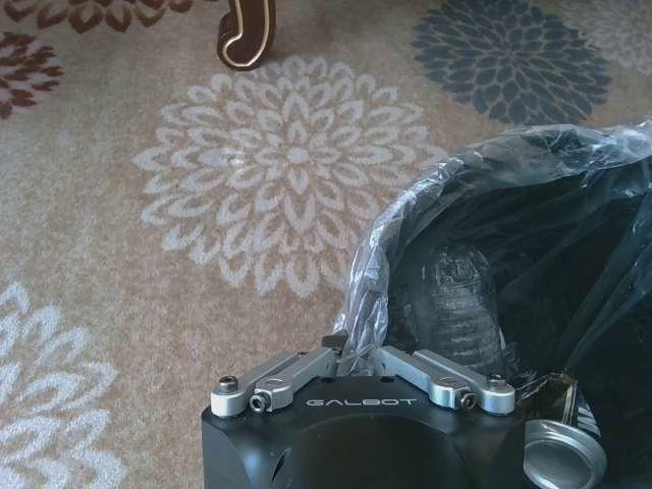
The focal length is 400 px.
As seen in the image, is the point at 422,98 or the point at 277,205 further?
the point at 422,98

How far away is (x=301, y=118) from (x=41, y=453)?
1.728ft

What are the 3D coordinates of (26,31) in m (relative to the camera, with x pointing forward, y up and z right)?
(0.669, 0.368, -0.505)

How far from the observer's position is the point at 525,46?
765 millimetres

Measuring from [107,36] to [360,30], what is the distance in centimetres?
44.5

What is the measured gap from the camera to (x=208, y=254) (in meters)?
0.505

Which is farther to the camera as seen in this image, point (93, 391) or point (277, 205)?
point (277, 205)

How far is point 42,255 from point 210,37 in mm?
461

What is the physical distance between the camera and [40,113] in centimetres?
59.0

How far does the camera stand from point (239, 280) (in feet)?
1.616

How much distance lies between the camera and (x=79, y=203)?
0.525 m

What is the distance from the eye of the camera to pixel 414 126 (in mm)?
639

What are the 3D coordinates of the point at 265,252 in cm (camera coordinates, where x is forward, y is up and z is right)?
(51.4, -0.2, -8.0)

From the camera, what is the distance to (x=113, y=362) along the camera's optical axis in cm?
43.5

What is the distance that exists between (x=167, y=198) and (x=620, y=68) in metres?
0.848

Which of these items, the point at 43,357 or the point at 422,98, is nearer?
the point at 43,357

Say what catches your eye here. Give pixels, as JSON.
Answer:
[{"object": "ribbed bottle", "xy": [453, 307]}]

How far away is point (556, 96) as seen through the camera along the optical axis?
2.310ft
